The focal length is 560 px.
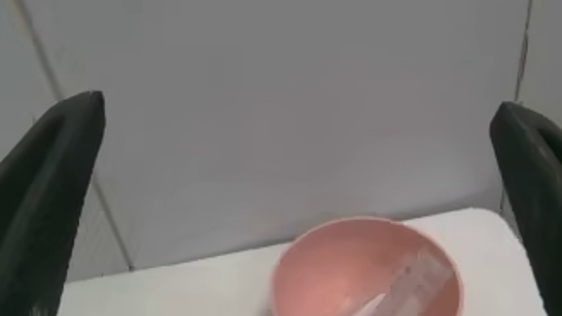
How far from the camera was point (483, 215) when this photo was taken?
589 mm

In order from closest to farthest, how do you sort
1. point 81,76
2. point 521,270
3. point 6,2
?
point 6,2 < point 81,76 < point 521,270

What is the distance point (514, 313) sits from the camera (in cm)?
49.5

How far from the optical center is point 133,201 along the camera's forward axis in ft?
1.726

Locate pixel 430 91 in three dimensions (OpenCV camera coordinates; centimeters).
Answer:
(13.5, -6.0, 51.4)

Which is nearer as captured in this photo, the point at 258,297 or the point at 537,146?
the point at 537,146

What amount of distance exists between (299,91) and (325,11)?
0.244 ft

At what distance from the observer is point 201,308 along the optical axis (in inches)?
21.20

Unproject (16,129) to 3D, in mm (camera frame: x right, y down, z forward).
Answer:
(-225, -24, 461)

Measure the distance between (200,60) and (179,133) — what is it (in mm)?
72

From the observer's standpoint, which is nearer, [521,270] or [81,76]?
[81,76]

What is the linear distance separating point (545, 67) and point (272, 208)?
287mm

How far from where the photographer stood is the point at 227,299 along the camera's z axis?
542 mm

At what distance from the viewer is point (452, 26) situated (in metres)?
0.481

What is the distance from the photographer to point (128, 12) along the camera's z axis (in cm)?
42.2

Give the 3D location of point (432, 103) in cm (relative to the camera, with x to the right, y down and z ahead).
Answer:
(13.9, -5.0, 52.2)

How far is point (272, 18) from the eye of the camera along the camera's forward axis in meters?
0.445

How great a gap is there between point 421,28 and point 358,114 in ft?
0.306

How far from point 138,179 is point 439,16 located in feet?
0.989

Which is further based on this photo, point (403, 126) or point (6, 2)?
point (403, 126)

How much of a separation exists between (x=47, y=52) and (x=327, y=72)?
0.231 metres

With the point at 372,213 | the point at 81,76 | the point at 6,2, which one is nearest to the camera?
the point at 6,2

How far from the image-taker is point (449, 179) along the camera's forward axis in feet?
1.901
